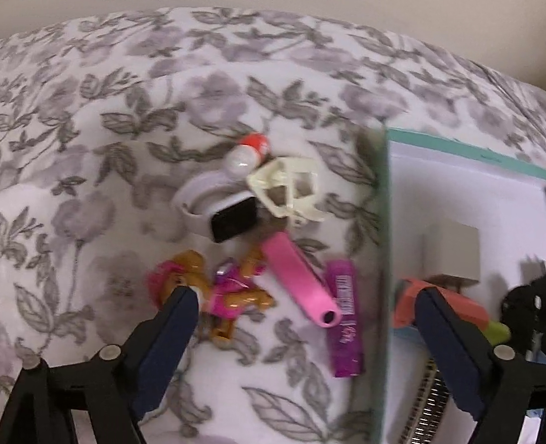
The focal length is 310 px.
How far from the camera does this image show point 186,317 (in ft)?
0.321

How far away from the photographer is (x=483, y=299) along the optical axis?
0.643 ft

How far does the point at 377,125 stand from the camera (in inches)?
10.18

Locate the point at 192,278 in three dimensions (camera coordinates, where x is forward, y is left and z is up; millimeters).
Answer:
(175, 48, -34)

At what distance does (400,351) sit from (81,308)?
0.233 meters

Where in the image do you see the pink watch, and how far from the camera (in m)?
[301,281], 0.160 m

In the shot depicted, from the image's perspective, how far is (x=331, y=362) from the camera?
185 mm

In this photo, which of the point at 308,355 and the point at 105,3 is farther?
the point at 105,3

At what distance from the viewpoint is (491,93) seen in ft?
0.975

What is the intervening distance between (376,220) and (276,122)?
12.0 centimetres

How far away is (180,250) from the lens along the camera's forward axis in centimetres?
21.3

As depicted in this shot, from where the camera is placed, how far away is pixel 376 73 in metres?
0.291

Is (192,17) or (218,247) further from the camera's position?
(192,17)

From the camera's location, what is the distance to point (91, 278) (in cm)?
20.1

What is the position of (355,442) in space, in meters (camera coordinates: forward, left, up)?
(0.161, -0.051, -0.150)

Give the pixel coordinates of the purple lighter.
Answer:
(345, 316)

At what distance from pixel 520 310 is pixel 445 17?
379mm

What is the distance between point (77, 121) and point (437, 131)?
37.1 cm

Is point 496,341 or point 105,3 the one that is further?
point 105,3
